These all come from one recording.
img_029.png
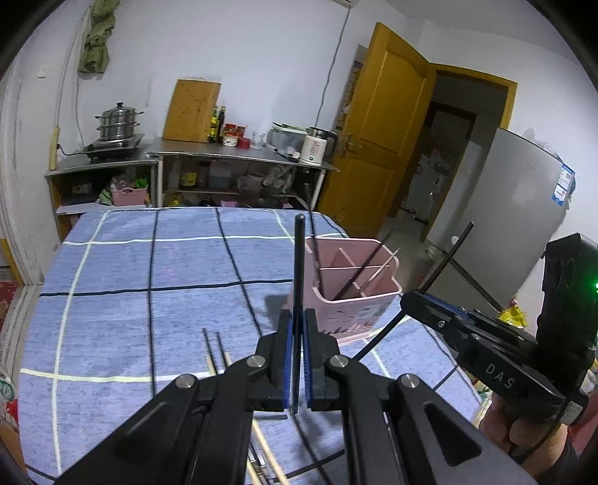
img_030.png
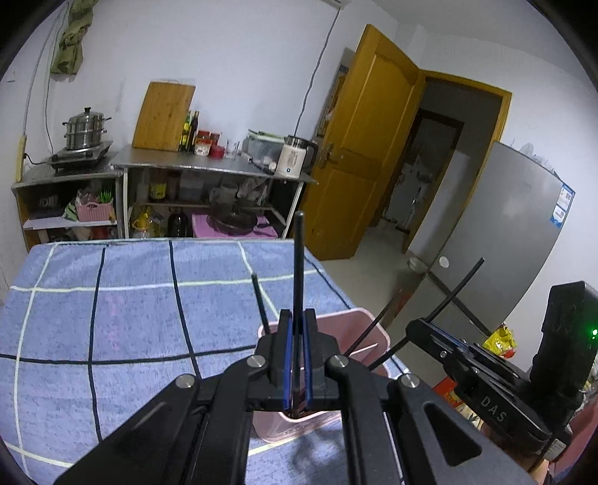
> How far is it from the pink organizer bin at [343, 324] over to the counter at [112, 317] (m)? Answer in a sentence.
The pink organizer bin at [343, 324] and the counter at [112, 317] sit about 0.35 m from each other.
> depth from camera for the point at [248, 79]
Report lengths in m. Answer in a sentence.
Measured from the camera, the point at [248, 79] is 1.15 m away.
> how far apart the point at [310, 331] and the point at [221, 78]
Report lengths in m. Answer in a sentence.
Taking depth into account, the point at [310, 331] and the point at [221, 78] are 1.59 m apart.
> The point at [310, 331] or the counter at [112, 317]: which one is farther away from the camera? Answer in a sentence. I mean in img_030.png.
Of the point at [310, 331] and the counter at [112, 317], the one with the larger depth is the counter at [112, 317].
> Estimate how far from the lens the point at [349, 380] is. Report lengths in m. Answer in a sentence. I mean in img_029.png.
The camera sees the point at [349, 380] at a depth of 0.07 m.
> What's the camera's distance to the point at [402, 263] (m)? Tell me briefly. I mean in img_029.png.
The point at [402, 263] sits 2.17 m from the camera.
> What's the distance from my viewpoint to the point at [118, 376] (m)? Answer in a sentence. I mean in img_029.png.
Measured from the camera, the point at [118, 376] is 0.20 m away.
